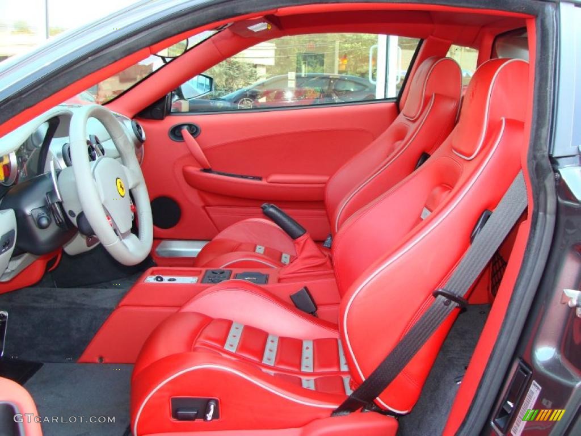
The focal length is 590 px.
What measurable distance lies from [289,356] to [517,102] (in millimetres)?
846

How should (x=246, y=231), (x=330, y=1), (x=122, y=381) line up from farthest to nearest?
(x=246, y=231) → (x=122, y=381) → (x=330, y=1)

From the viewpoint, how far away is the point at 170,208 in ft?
9.82

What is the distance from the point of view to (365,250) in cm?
171

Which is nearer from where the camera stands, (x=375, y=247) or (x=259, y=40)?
(x=375, y=247)

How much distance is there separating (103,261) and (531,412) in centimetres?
188

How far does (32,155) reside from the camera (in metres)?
1.84

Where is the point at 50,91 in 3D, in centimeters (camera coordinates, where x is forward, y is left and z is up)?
(96, 39, 21)

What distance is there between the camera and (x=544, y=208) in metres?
1.07

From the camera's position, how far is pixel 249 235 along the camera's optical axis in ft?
8.05

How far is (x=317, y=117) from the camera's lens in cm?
289

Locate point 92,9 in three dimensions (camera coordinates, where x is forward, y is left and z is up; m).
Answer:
(4.39, 1.47, 1.55)

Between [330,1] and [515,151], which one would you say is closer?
[330,1]

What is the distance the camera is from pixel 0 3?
5.56 metres

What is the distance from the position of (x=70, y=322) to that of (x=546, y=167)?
5.32ft

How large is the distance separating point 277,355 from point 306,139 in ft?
5.05

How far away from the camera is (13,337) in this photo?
2043 mm

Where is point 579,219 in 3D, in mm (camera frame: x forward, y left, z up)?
(1017, -498, -3)

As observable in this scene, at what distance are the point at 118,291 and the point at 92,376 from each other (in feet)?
0.99

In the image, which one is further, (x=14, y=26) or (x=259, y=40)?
(x=14, y=26)

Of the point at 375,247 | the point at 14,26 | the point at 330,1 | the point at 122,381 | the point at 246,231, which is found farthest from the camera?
the point at 14,26

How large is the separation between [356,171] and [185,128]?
965mm

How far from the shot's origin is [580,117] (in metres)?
1.04
